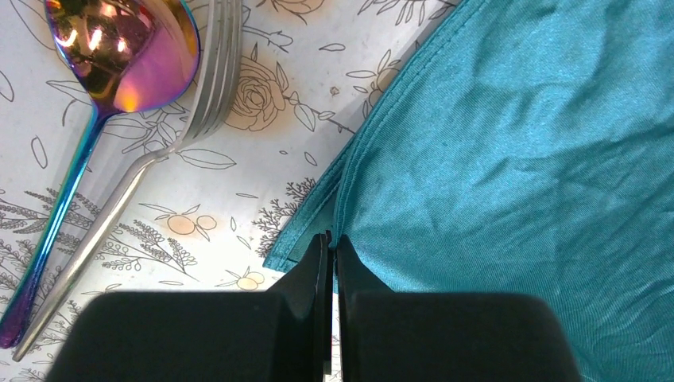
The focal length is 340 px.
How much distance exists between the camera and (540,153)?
5.95 inches

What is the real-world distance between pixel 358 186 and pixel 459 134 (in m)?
0.05

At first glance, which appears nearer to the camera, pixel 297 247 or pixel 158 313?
pixel 158 313

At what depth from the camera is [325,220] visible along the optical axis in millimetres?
157

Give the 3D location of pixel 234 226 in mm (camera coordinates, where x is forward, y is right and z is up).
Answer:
(154, -47, -14)

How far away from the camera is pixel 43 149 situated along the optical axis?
0.12m

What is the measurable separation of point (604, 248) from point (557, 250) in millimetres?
27

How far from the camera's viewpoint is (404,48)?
11.9cm

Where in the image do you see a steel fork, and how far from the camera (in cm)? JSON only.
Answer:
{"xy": [208, 113], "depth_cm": 10.6}

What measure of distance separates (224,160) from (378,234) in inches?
3.06

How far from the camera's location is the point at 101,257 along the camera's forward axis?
154mm

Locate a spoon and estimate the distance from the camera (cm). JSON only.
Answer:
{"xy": [120, 56], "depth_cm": 9.3}

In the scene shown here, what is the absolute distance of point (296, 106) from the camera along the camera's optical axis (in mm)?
126

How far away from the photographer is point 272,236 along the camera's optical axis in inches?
6.32

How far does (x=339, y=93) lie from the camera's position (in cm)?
12.5

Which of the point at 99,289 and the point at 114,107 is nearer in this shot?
the point at 114,107

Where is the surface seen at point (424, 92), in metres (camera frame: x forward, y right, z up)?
(0.131, 0.033, 0.039)

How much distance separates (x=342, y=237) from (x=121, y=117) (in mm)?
92

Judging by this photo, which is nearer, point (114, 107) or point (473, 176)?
point (114, 107)
